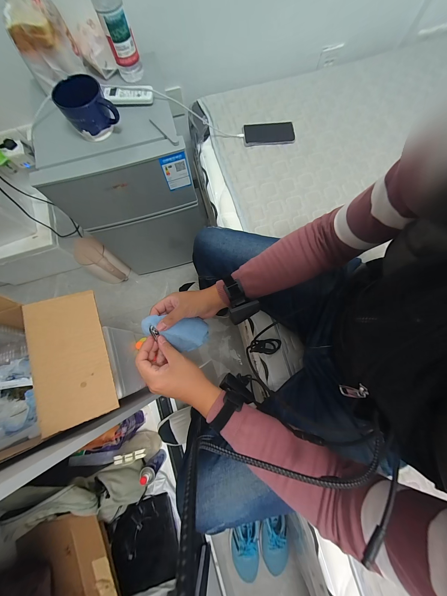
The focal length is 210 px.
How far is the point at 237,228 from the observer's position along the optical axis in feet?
2.100

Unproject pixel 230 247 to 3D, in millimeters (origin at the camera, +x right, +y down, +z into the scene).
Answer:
(17, -118, 500)

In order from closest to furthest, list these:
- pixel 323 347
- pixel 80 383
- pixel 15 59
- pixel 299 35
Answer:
1. pixel 80 383
2. pixel 323 347
3. pixel 15 59
4. pixel 299 35

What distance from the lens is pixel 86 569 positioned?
574mm

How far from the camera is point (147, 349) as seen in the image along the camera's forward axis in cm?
39.3

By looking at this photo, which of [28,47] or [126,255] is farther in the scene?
[126,255]

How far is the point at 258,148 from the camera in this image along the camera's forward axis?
2.273 ft

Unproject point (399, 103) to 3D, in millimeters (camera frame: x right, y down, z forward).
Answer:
(593, -655, 720)

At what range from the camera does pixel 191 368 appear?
38.3 cm

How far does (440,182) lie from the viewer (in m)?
0.758

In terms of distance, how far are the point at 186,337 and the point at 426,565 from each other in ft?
1.291

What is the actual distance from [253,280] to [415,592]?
0.409 meters

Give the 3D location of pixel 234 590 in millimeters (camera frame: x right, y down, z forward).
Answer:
(39, 1072, 767)

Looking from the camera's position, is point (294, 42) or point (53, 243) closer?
point (294, 42)

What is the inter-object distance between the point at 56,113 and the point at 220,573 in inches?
61.17

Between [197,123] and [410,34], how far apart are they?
3.032ft

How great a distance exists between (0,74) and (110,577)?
1.484m

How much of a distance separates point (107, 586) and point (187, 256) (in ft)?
3.854

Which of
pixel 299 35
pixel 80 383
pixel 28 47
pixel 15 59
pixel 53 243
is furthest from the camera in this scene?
pixel 53 243

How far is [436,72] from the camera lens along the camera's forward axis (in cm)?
72.4

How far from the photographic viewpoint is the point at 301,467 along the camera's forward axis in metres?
0.313

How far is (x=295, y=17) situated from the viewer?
2.186 ft

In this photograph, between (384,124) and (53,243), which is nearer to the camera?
(384,124)
